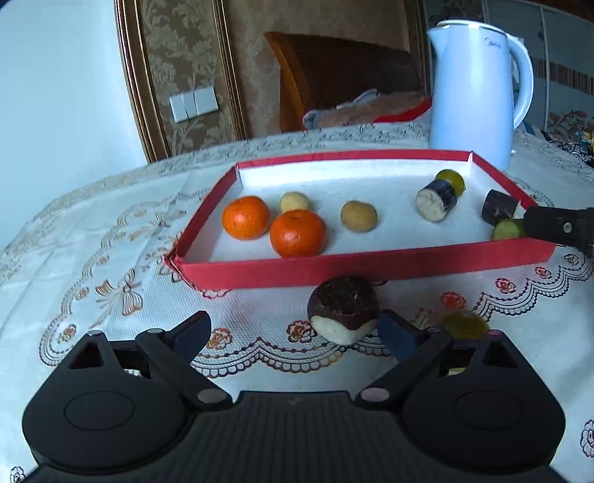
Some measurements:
Give me the range from the camera to pixel (378, 179). Use centimeters.

32.4

depth from camera for pixel (408, 80)
Use centimeters.

195.0

Is pixel (136, 181) less than 30 centimeters away from where the picture was taken?

no

depth from camera for pixel (285, 225)
Use centimeters.

21.1

What is the distance between the camera and pixel (446, 250)? Use centimeters.

16.7

How far does pixel (96, 310) lie from the point of view of this shot? Use centimeters.

19.9

Looking at this photo, what's the depth of pixel (336, 274)? Use centimeters.

18.7

distance from pixel (408, 80) to pixel (285, 225)? Use centimeters.

246.5

